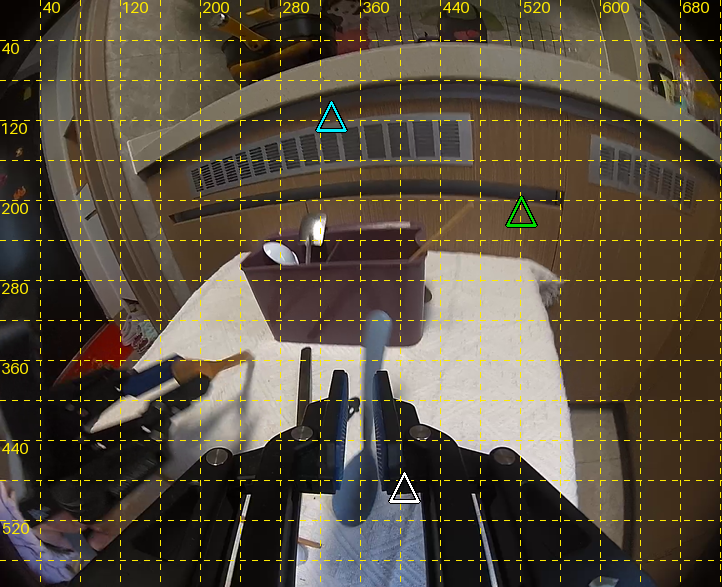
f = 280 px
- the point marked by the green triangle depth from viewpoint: 360 mm
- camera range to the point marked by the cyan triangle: 362 mm
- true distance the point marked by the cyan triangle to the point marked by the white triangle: 461 mm
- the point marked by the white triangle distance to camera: 66 mm
